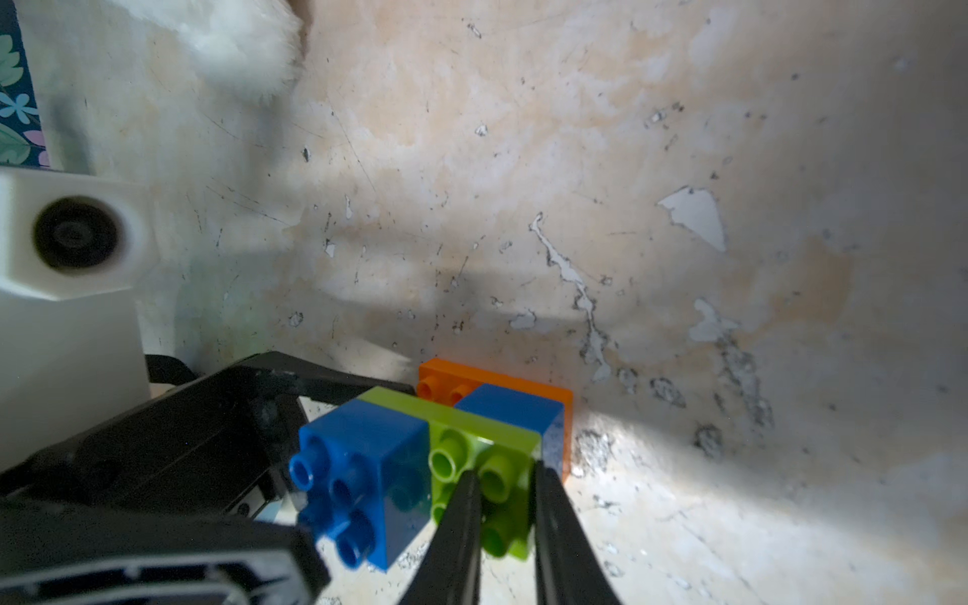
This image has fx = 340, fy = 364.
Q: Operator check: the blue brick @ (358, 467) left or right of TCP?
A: Left.
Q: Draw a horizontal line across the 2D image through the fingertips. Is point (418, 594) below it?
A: Yes.
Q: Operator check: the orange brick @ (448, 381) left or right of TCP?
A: Left.
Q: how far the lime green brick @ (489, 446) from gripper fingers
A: Estimated at 0.6 in.
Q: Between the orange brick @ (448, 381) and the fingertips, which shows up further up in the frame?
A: The orange brick @ (448, 381) is further up in the frame.
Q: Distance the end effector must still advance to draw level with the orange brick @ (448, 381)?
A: 1.5 in forward.
